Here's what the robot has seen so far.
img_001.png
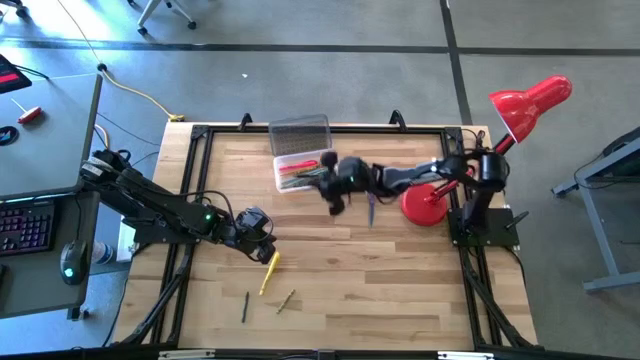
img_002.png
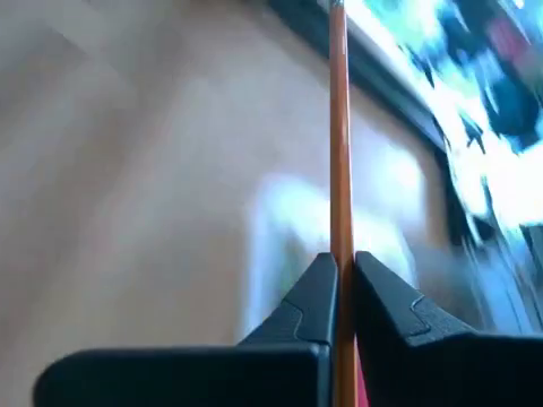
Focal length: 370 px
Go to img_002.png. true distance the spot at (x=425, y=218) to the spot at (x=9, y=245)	39.1 cm.
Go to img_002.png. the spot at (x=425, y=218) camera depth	42.5 cm.
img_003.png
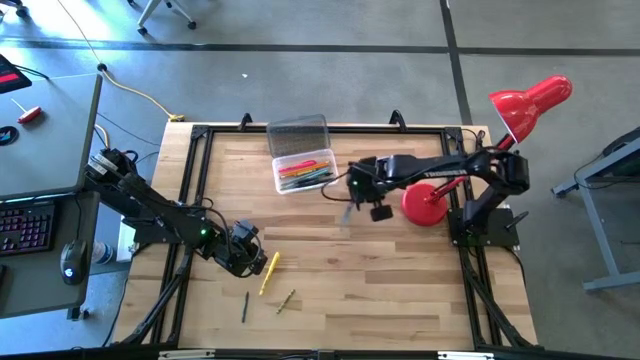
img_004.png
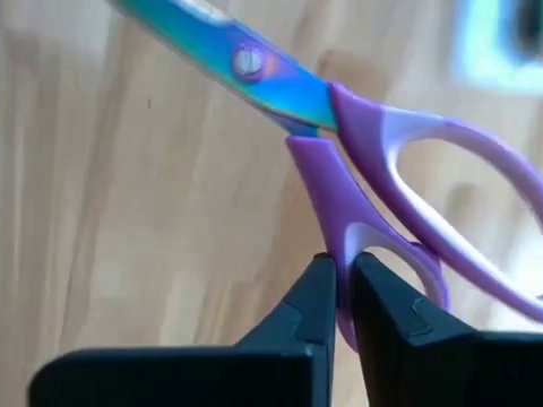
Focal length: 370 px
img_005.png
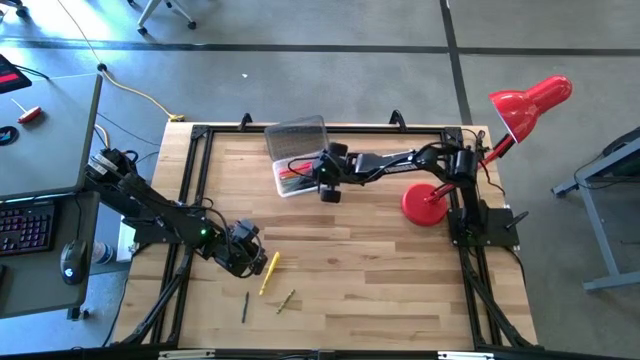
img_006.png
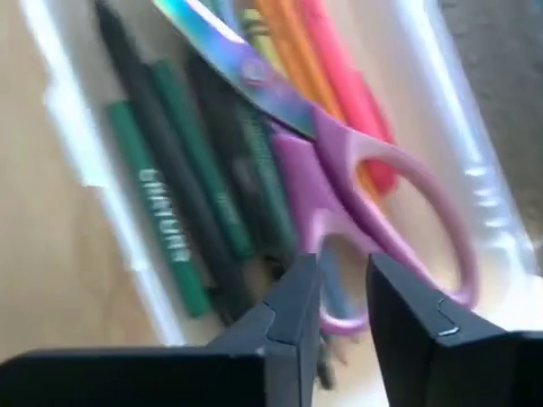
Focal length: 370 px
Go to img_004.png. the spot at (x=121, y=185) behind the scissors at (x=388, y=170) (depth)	6.5 cm.
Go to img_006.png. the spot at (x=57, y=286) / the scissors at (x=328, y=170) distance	9.7 cm.
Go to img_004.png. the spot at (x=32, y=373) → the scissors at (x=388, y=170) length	18.1 cm.
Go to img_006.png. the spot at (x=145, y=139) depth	12.6 cm.
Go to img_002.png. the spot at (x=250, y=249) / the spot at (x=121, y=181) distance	9.2 cm.
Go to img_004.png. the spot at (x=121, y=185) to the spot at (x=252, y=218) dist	5.9 cm.
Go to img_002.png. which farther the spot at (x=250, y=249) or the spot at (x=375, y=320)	The spot at (x=250, y=249).
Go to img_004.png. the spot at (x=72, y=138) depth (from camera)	15.9 cm.
